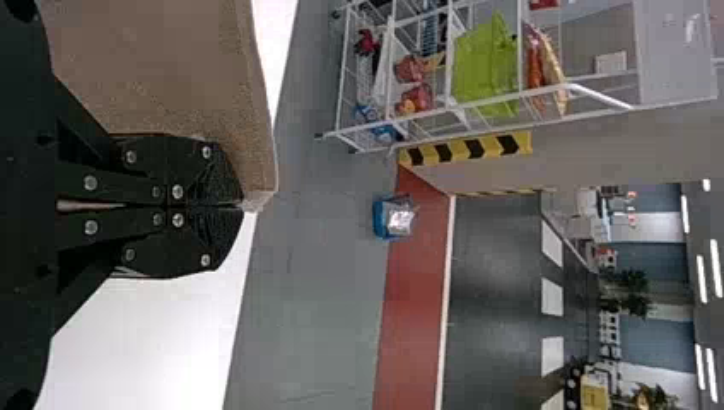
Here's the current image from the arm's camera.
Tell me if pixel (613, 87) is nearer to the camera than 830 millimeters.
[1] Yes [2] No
2
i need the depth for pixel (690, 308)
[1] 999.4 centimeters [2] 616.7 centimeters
1
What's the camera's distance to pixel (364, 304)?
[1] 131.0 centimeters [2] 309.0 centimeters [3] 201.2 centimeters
3
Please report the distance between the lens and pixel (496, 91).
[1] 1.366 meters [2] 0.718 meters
1
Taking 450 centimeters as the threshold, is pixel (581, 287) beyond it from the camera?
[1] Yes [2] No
1
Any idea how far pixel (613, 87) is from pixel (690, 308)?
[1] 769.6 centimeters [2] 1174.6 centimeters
2
